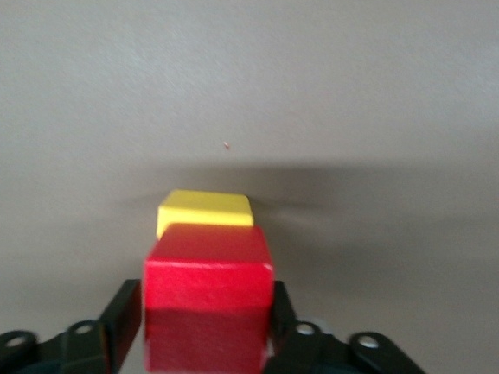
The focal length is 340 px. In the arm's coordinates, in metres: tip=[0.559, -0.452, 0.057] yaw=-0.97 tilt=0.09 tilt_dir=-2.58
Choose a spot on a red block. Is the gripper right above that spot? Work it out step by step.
Red block: at (209, 293)
Going straight down, the gripper lands at: (203, 296)
Offset right in the image: about 0.006 m
Offset up in the image: about 0.020 m
Image right, in the arm's axes = (cos(yaw), sin(yaw)) = (cos(-0.97), sin(-0.97)) = (0.565, -0.825)
Image up, in the arm's axes = (-sin(yaw), cos(yaw)) = (0.825, 0.565)
Move = offset right * image right + offset up * image up = 0.006 * (0.565, -0.825) + 0.020 * (0.825, 0.565) = (0.020, 0.006) m
Goal = tip + move = (0.559, -0.452) + (0.020, 0.006) = (0.579, -0.446) m
Distance to move = sqrt(0.020^2 + 0.006^2) = 0.021 m
Lined up (within 0.02 m)? 0.021 >= 0.02, so no
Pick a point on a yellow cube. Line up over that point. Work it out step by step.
Yellow cube: at (205, 209)
Going straight down, the gripper lands at: (203, 296)
Offset right in the image: about 0.001 m
Offset up in the image: about 0.039 m
Image right, in the arm's axes = (cos(yaw), sin(yaw)) = (cos(-0.97), sin(-0.97)) = (0.565, -0.825)
Image up, in the arm's axes = (-sin(yaw), cos(yaw)) = (0.825, 0.565)
Move = offset right * image right + offset up * image up = 0.001 * (0.565, -0.825) + 0.039 * (0.825, 0.565) = (0.033, 0.021) m
Goal = tip + move = (0.559, -0.452) + (0.033, 0.021) = (0.592, -0.431) m
Distance to move = sqrt(0.033^2 + 0.021^2) = 0.039 m
Lined up already (within 0.02 m)? 0.039 >= 0.02, so no
